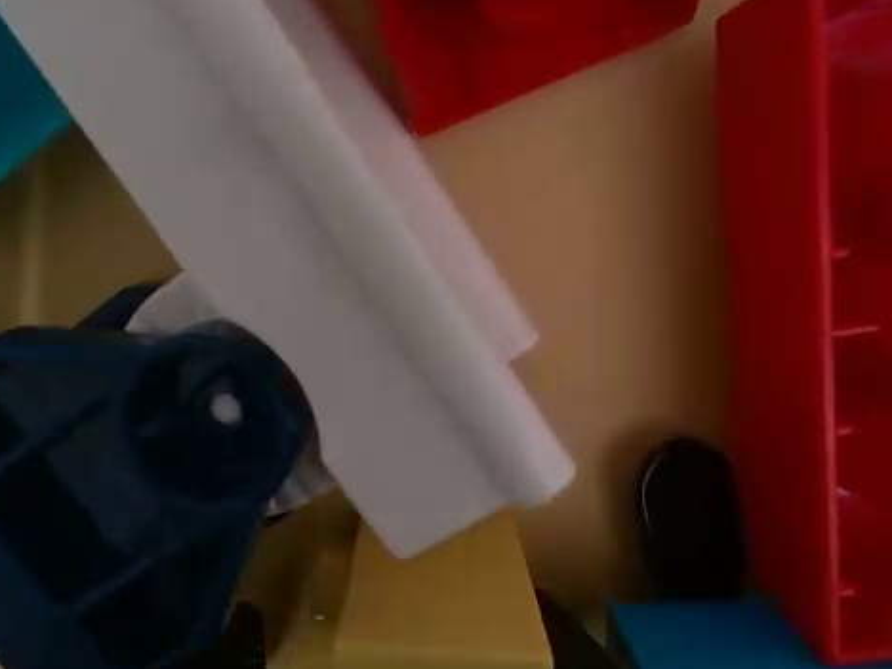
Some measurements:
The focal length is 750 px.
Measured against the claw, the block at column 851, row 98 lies right.
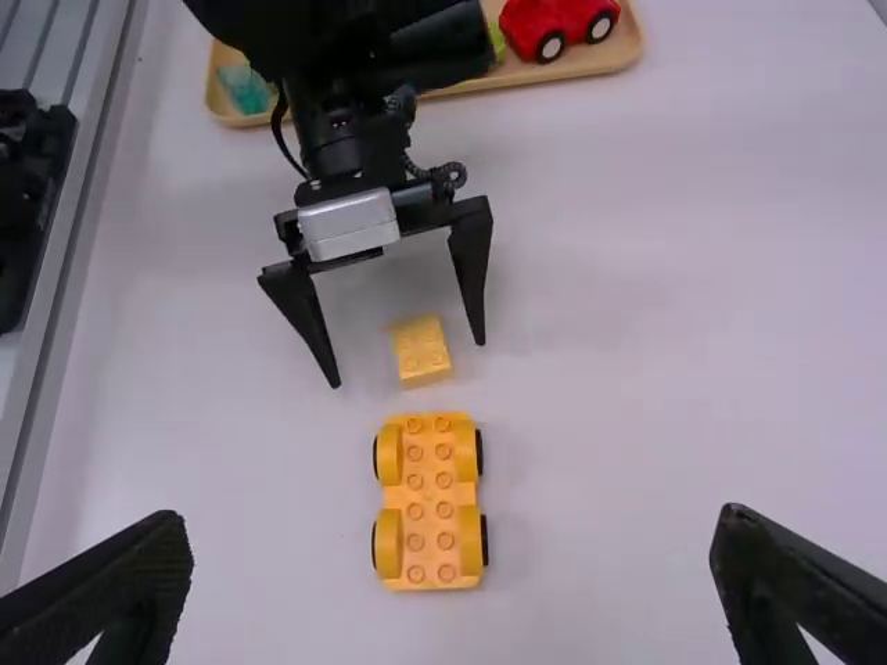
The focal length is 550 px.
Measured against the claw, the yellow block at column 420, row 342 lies left.
